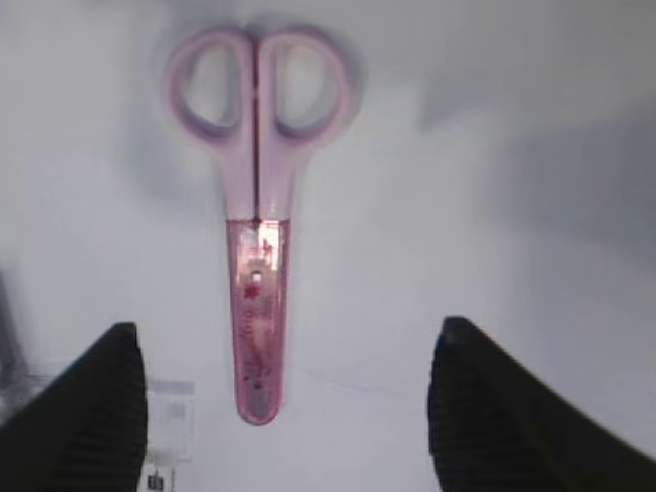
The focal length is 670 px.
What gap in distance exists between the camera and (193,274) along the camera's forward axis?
0.205 m

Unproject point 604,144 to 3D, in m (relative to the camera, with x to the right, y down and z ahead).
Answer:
(0.075, -0.028, 0.189)

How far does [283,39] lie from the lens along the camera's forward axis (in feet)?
0.587

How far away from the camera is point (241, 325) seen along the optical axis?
0.205 meters

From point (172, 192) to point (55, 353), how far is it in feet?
0.224

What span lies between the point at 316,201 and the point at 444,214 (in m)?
0.037

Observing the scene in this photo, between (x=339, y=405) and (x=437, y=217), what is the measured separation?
0.069 meters

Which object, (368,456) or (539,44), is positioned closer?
(539,44)

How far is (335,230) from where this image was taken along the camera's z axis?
0.655 feet

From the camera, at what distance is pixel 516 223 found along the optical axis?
0.198 m

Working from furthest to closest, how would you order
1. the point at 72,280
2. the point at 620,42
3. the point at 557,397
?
the point at 72,280 → the point at 620,42 → the point at 557,397

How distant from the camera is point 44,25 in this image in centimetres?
18.1

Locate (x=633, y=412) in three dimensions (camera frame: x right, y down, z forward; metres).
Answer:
(0.093, 0.050, 0.218)

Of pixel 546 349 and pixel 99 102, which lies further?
pixel 546 349

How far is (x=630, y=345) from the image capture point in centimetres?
21.0

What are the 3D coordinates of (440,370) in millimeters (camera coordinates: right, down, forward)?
(18, 20, 115)

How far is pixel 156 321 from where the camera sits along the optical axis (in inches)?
8.32

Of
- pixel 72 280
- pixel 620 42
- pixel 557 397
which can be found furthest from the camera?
pixel 72 280

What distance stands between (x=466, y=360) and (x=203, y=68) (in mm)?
118

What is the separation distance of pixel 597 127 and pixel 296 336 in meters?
0.105

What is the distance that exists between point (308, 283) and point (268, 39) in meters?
0.073

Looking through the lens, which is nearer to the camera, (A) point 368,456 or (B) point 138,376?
(B) point 138,376

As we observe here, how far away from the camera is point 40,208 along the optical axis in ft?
0.653
